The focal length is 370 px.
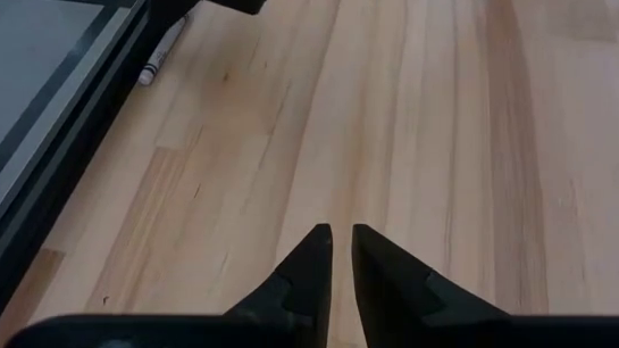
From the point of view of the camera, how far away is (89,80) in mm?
248

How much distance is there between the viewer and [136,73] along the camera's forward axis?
26.8 cm

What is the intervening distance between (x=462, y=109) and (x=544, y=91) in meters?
0.060

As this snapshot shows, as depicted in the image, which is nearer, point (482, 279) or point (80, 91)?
point (482, 279)

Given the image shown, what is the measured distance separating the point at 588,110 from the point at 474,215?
4.57 inches

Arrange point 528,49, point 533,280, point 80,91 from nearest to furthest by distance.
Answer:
1. point 533,280
2. point 80,91
3. point 528,49

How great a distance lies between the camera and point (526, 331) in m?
0.035

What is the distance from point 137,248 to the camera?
0.671ft

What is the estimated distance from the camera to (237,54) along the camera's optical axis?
0.279 meters

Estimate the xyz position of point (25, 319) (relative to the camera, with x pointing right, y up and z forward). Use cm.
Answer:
(-14.6, -7.4, 18.8)

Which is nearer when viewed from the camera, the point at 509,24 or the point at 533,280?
the point at 533,280

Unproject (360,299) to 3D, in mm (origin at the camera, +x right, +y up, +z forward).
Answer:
(13, -33, 95)

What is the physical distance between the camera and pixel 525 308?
17.9 cm

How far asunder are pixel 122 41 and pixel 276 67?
0.112 m

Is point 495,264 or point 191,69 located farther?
point 191,69

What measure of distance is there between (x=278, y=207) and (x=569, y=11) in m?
0.276

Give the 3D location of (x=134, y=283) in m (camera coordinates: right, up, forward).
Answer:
(-0.093, -0.058, 0.195)

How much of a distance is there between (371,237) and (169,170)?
0.172 m

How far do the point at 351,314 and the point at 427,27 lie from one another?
0.725 ft

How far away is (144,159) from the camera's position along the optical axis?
23.5 centimetres

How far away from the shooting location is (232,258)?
199mm

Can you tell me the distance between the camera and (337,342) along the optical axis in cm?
17.6

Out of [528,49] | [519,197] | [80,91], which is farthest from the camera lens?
[528,49]
